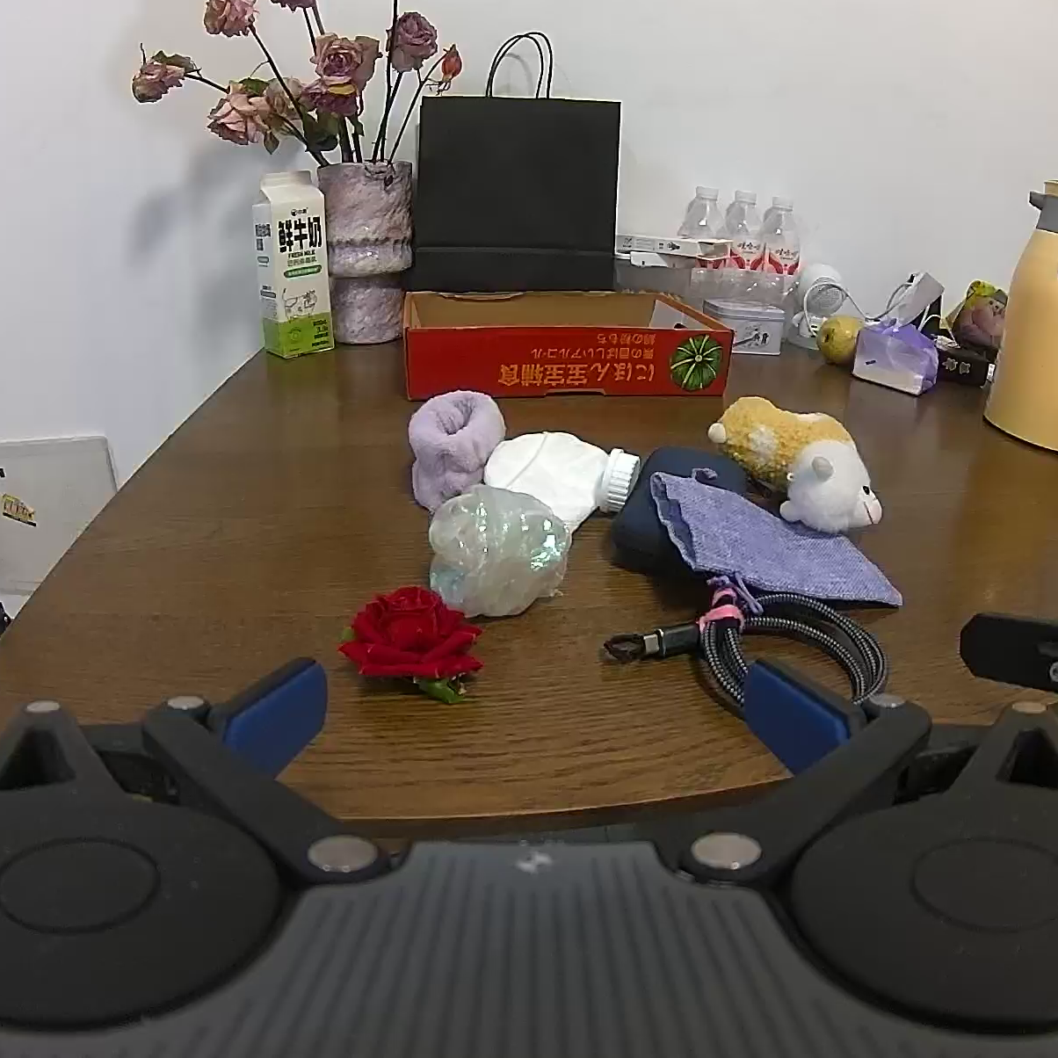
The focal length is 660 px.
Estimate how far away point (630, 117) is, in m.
0.819
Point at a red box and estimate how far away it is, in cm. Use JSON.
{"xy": [518, 342], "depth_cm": 60.0}
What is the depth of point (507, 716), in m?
0.263
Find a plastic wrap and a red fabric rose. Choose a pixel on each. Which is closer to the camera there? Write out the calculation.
Plastic wrap: at (498, 544), depth ≈ 29.8 cm
Red fabric rose: at (406, 631), depth ≈ 26.2 cm
Compare the depths: 26.2 < 29.8
Closer to the camera: red fabric rose
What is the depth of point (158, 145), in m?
0.752
